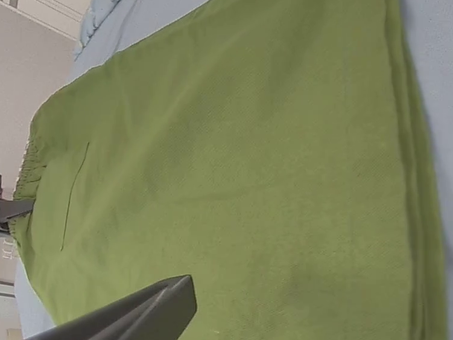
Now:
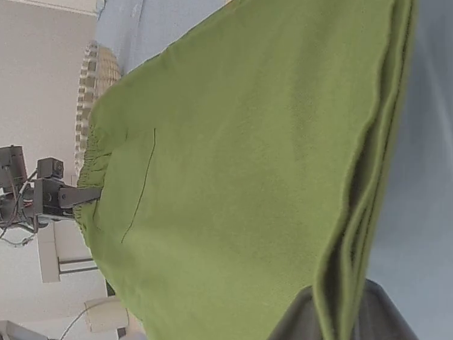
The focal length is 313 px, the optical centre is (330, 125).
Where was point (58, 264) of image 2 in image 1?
out of view
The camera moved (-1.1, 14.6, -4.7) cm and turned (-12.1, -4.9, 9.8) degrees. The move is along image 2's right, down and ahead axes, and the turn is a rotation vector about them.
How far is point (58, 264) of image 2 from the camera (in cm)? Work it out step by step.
Same point in image 1: out of view, so can't triangulate
Depth ≈ 235.5 cm
